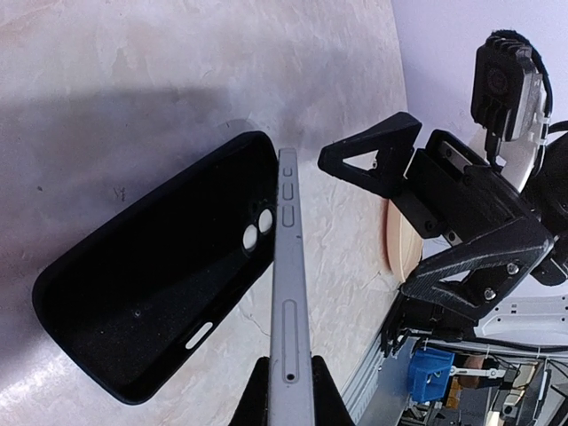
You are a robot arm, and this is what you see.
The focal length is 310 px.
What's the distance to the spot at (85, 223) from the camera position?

approximately 10.7 centimeters

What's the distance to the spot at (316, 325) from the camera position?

approximately 27.1 centimeters

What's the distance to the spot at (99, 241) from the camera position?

approximately 10.6 centimeters

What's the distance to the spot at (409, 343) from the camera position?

approximately 66.9 centimeters

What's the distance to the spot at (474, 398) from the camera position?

approximately 291.8 centimeters

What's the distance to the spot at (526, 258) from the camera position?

approximately 12.1 centimeters

